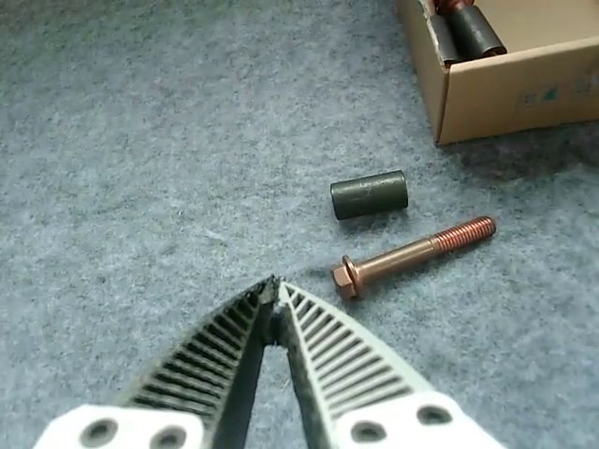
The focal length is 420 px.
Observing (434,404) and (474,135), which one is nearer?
(434,404)

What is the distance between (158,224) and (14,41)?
9.26 inches

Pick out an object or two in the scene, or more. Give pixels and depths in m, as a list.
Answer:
- sleeve (369, 195): 0.194 m
- bolt (416, 253): 0.184 m

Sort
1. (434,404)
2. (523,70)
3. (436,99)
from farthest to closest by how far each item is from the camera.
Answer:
(436,99) → (523,70) → (434,404)

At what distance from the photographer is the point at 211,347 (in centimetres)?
10.2

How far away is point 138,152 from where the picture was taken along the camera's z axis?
0.255 metres

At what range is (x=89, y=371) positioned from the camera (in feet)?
0.659

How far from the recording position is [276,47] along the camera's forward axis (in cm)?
27.0

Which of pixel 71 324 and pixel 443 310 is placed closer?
pixel 443 310

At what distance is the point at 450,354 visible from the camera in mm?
172

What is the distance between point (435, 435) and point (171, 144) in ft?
0.730

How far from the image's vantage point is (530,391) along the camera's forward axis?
0.161m

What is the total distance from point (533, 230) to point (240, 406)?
153 mm

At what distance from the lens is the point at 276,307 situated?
12.1 centimetres

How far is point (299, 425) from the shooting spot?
6.78 inches

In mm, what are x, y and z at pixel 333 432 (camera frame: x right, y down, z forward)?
(6, 37, 76)

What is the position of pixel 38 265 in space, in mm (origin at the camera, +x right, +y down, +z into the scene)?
(-144, 23, 234)

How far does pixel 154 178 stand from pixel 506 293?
0.627 feet
